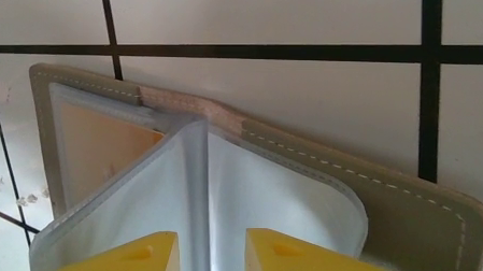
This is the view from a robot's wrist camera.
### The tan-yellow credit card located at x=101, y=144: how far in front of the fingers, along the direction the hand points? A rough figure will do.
70 mm

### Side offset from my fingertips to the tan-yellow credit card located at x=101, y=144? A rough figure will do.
41 mm to the left

